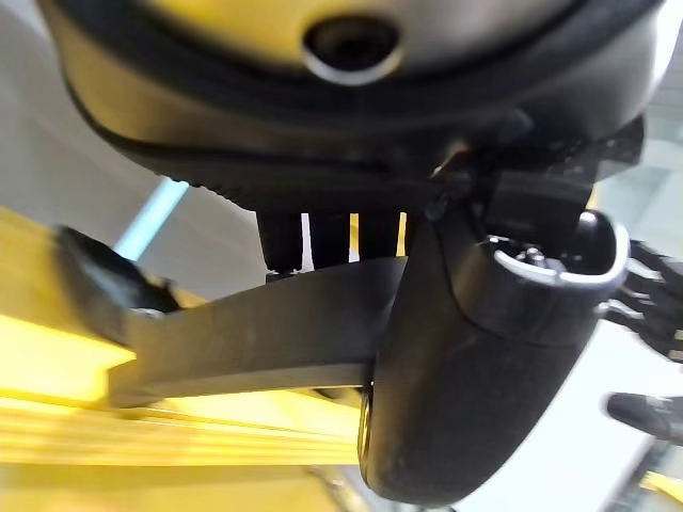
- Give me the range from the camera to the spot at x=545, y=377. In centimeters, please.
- around 6.7 centimeters
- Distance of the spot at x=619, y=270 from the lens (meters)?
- around 0.061 meters
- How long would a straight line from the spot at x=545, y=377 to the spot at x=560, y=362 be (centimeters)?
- around 0.4 centimeters
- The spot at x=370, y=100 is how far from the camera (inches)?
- around 2.2 inches
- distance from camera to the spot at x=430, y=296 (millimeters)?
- around 76 millimeters
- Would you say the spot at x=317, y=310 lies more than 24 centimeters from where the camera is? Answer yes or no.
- no
